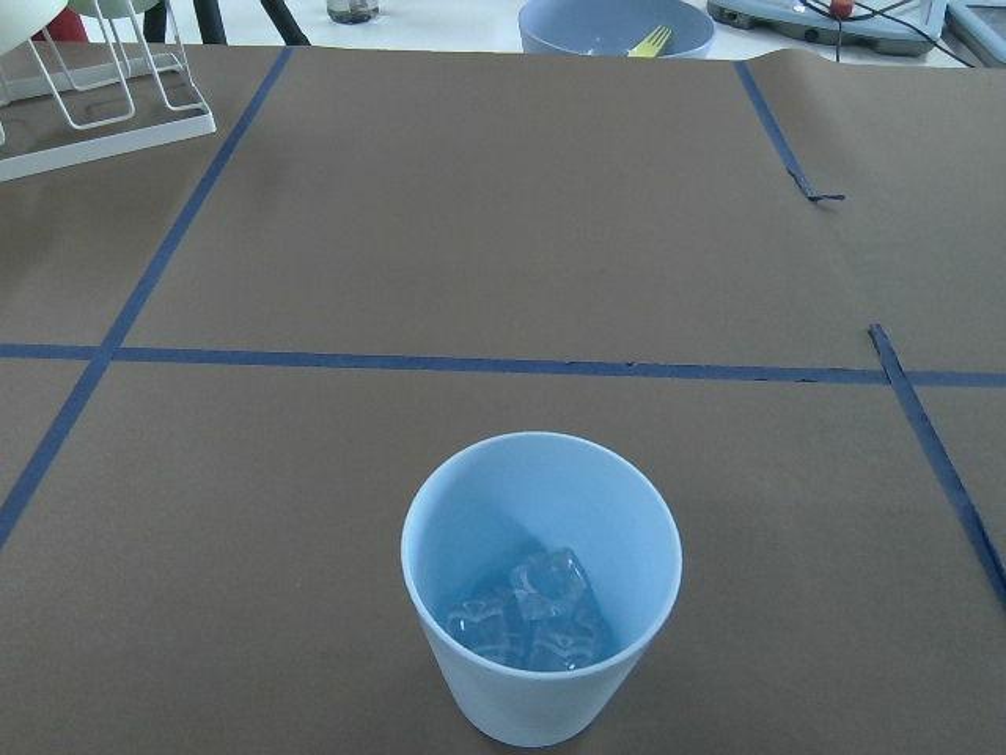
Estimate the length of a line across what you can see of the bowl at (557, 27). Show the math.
Physical size: about 19.4 cm
Edges: (519, 29), (712, 29)
Size in pixels = 712 - 519 = 193 px
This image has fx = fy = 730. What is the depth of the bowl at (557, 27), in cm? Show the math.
Depth = focal length * physical size / size in pixels = 730 * 19.4 / 193 = 73.4 cm
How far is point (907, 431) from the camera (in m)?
0.345
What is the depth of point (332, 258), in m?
0.433
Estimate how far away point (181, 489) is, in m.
0.314
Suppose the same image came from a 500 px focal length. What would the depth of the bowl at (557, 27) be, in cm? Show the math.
Depth = focal length * physical size / size in pixels = 500 * 19.4 / 193 = 50.3 cm
